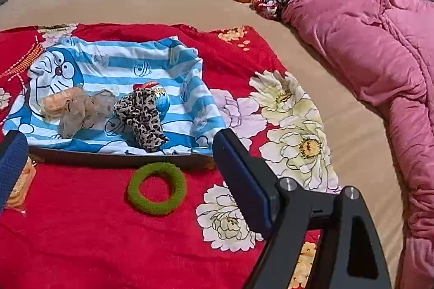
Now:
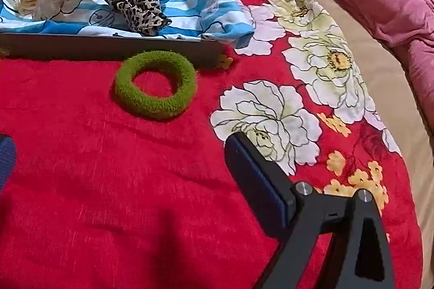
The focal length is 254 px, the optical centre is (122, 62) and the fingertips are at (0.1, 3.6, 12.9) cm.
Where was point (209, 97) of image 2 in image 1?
[195, 194]
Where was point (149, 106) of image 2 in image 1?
[151, 209]
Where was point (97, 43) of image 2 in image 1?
[113, 159]
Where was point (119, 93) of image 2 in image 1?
[131, 200]
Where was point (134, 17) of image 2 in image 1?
[140, 137]
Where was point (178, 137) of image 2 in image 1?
[171, 228]
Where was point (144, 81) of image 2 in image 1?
[148, 186]
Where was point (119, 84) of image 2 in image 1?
[130, 194]
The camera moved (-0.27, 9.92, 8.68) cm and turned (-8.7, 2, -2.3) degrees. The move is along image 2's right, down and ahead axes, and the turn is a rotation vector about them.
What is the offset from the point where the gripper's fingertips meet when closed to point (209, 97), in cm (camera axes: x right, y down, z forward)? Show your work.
Same point in image 1: (195, 194)
Lens distortion: too large to triangulate
Estimated depth ≈ 23.2 cm
Right of the camera ≈ 8.3 cm
Down from the camera ≈ 3.4 cm
From the fingertips = (right, down, depth) − fingertips = (8.3, 3.4, 23.2) − (0.1, 3.6, 12.9) = (8.2, -0.2, 10.3) cm
Between the fingers? no
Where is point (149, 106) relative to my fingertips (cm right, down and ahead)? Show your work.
Same point in image 1: (151, 209)
Lens distortion: too large to triangulate
Estimated depth ≈ 20.4 cm
Right of the camera = (x − centre x) × depth / focal length = (149 − 122) × 20.4 / 254 = 2.2 cm
Down from the camera = (y − centre y) × depth / focal length = (106 − 62) × 20.4 / 254 = 3.5 cm
From the fingertips = (right, down, depth) − fingertips = (2.2, 3.5, 20.4) − (0.1, 3.6, 12.9) = (2.1, -0.1, 7.5) cm
Between the fingers? no
